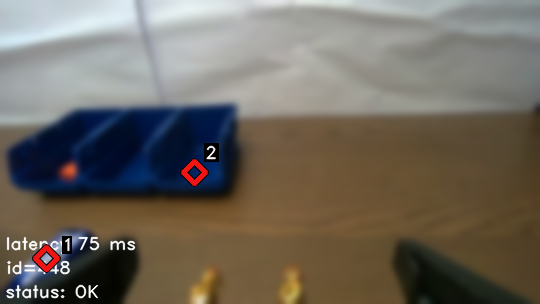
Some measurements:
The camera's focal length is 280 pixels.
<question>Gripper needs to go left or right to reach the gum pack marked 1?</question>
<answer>Left.</answer>
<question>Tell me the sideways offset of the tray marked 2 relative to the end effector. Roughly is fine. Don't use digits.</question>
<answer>Left: twelve centimetres.</answer>
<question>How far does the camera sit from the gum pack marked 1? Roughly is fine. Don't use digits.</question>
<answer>Twenty-eight centimetres.</answer>
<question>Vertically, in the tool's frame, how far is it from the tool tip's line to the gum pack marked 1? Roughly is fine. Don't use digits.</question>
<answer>Down: fifteen centimetres.</answer>
